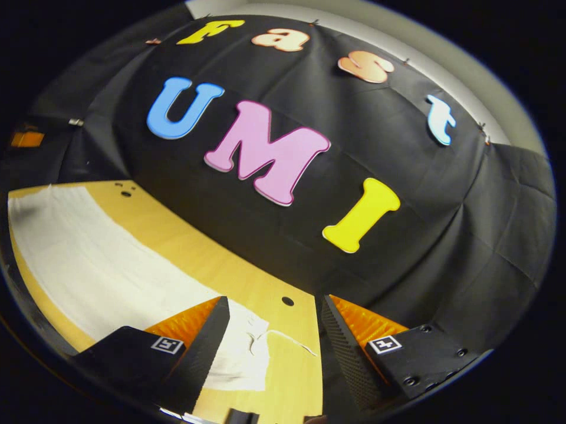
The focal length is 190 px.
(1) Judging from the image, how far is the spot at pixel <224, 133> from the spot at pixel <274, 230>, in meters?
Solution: 0.427 meters or so.
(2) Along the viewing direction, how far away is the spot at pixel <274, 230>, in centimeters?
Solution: Its depth is about 67.9 centimeters.
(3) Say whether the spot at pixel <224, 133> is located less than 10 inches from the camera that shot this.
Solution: no
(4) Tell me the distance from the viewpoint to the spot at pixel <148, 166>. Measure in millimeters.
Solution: Approximately 652 millimeters.
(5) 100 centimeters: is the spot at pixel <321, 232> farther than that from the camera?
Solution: no
